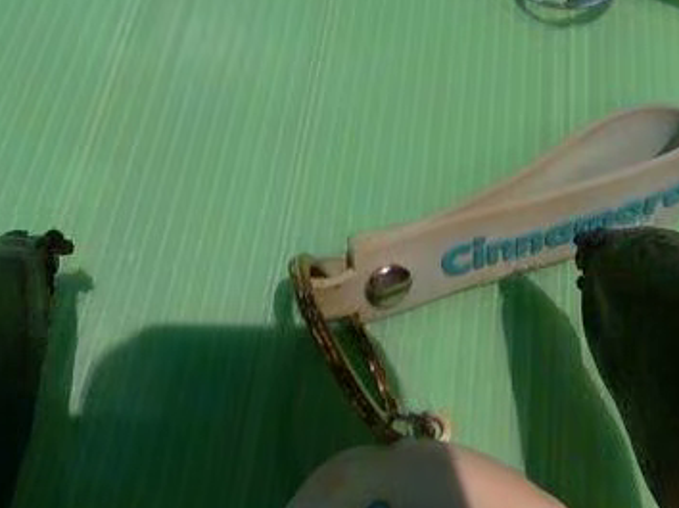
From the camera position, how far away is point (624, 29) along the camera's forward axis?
0.144m

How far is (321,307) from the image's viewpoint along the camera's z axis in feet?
0.361

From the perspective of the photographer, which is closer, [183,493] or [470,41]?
[183,493]

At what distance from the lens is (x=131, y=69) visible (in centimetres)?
12.7

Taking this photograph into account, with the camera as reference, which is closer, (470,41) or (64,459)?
(64,459)

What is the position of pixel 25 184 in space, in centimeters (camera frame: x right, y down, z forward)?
(-4.9, -1.1, 11.7)

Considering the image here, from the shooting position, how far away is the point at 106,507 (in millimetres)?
103

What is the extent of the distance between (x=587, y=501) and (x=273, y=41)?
0.087 m

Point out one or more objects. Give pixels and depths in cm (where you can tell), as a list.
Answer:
- pale lettered strap (541,215): 11.7 cm
- brass ring (344,346)

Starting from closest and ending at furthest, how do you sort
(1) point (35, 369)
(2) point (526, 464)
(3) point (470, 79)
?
(1) point (35, 369)
(2) point (526, 464)
(3) point (470, 79)

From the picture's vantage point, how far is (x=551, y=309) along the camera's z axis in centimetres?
12.2

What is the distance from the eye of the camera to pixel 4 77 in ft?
0.403

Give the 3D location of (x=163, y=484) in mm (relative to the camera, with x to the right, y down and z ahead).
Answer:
(-24, 31, 106)

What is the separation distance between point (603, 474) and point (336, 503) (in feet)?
0.137

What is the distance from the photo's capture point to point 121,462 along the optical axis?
0.346 feet

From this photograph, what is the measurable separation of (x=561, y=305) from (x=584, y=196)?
0.056 ft

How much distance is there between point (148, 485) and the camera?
10.5cm

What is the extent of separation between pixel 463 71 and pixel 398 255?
0.043 metres
